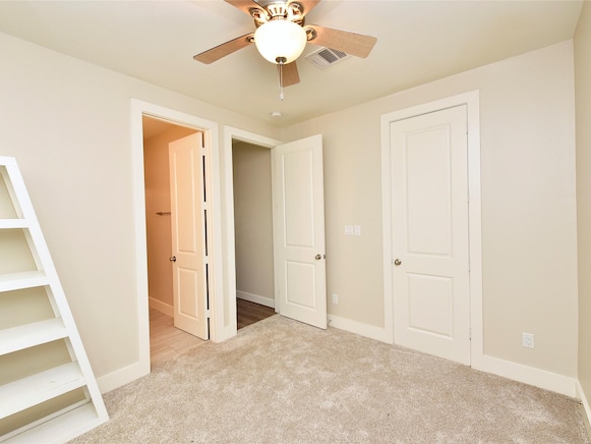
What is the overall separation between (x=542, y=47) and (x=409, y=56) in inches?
37.2

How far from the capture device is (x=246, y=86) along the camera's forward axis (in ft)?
8.29

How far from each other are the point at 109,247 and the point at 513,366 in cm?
333

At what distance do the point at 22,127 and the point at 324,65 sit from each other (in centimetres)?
212

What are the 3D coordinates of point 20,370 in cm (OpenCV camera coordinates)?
(-174, 94, 178)

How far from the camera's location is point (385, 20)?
66.6 inches

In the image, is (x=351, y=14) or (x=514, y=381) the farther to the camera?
(x=514, y=381)

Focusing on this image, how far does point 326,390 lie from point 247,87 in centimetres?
263

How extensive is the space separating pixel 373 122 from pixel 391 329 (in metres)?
2.15

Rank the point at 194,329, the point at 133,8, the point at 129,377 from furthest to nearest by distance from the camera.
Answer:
the point at 194,329, the point at 129,377, the point at 133,8

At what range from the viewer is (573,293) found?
194 centimetres

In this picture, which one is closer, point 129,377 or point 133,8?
point 133,8

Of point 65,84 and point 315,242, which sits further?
point 315,242

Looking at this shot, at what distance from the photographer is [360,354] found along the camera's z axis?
103 inches

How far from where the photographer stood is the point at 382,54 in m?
2.06

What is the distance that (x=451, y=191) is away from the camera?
95.8 inches

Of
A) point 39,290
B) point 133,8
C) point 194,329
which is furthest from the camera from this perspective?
point 194,329

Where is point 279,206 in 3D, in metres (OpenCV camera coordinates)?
(-0.21, -0.20, 3.62)

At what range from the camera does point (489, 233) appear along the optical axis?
7.41ft

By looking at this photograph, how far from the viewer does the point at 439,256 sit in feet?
8.25

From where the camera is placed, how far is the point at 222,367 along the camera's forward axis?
8.06 feet

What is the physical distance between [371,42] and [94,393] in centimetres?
264

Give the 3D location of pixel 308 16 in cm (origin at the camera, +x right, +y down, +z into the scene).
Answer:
(8, -122, 166)
